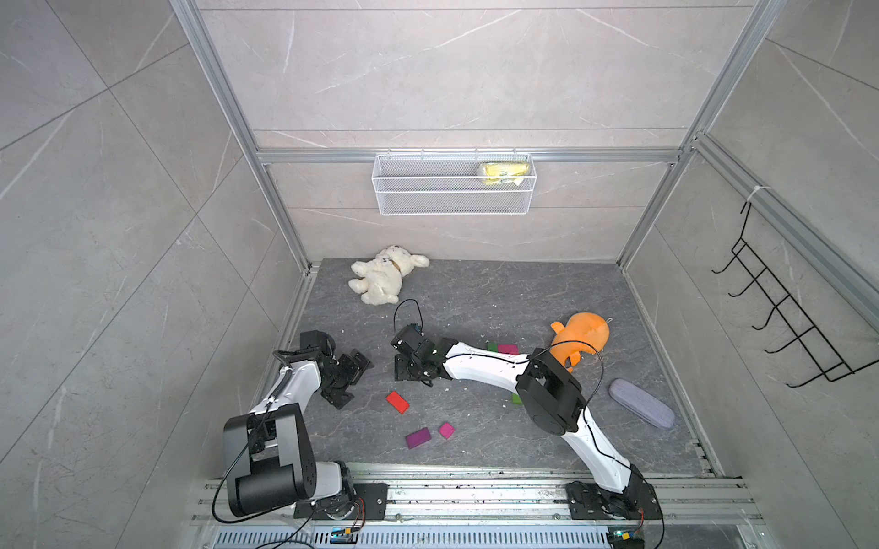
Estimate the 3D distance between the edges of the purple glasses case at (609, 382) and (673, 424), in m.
0.171
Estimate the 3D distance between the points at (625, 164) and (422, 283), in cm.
72.9
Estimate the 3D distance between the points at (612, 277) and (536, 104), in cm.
66.4
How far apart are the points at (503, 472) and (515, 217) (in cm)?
75.9
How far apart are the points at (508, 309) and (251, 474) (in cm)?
82.6
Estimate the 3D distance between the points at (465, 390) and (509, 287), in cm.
41.4
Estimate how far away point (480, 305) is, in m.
1.115
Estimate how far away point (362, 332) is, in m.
1.049
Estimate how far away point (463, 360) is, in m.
0.656
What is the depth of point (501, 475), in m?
0.813
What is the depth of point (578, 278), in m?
1.192
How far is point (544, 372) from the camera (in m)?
0.615
